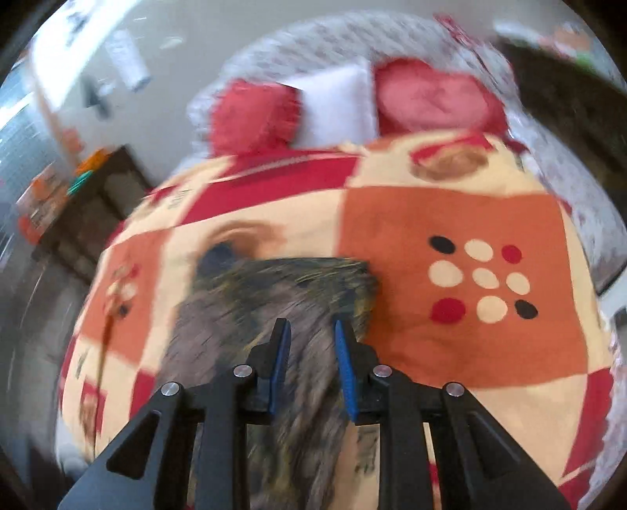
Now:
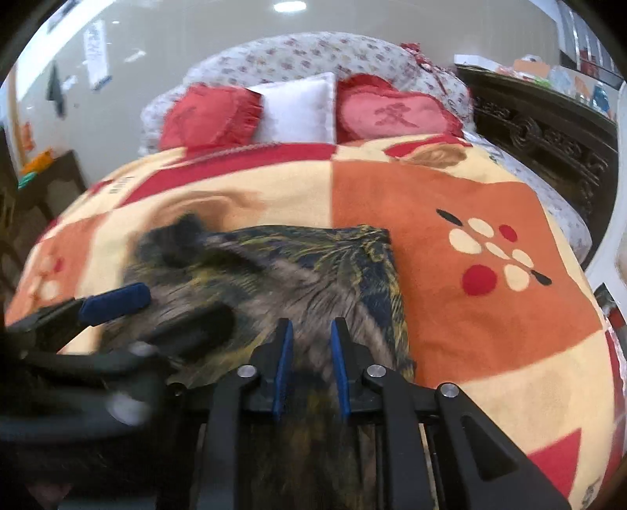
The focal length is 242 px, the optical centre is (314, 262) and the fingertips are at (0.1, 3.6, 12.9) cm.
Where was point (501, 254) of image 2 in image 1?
[488, 281]
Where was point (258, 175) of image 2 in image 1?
[284, 206]
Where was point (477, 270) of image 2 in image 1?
[446, 304]
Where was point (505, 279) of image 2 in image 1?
[476, 313]
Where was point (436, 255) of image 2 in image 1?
[414, 285]
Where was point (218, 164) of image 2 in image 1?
[257, 185]
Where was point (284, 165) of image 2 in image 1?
[305, 195]
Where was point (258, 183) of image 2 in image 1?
[283, 215]
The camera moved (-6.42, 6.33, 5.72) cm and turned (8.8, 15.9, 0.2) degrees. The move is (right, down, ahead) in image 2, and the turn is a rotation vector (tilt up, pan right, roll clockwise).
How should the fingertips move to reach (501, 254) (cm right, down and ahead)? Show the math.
In image 1: (488, 281)
Lens distortion: too large to triangulate
Depth by eye ~ 19.0 cm
Right of the camera ~ 18.9 cm
Down from the camera ~ -0.9 cm
Offset = (right, down, depth) - fingertips = (18.9, -0.9, 19.0) - (0.1, 3.6, 12.9) = (18.8, -4.5, 6.1) cm
Would closing now pinch that exact spot? no
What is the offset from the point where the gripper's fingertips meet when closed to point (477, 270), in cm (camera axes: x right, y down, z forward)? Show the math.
In image 1: (446, 304)
Lens distortion: too large to triangulate
Depth by eye ~ 16.4 cm
Right of the camera ~ 13.3 cm
Down from the camera ~ 0.7 cm
Offset = (right, down, depth) - fingertips = (13.3, 0.7, 16.4) - (0.1, 3.6, 12.9) = (13.2, -2.9, 3.5) cm
Would closing now pinch that exact spot? no
